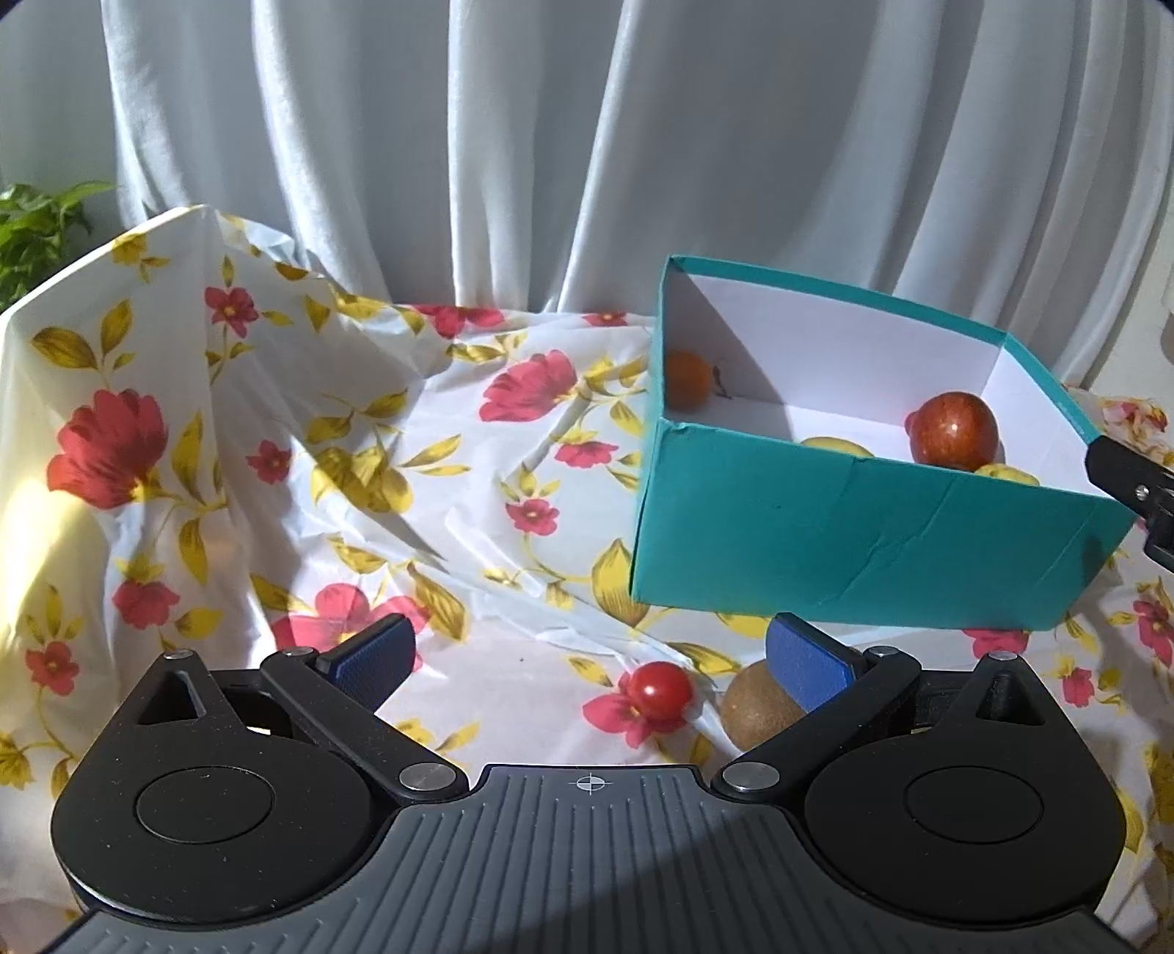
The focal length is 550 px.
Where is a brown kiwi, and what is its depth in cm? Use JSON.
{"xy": [756, 707], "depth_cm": 19.8}
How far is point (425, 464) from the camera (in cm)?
34.0
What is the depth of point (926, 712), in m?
0.079
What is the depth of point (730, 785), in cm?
6.0
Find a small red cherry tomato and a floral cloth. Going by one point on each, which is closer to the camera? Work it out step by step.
Small red cherry tomato: pixel (658, 690), depth ≈ 21.4 cm
Floral cloth: pixel (246, 459), depth ≈ 27.8 cm
Depths: 21.4 < 27.8
Closer: small red cherry tomato
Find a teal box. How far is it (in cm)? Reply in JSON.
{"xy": [752, 521], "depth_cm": 22.1}
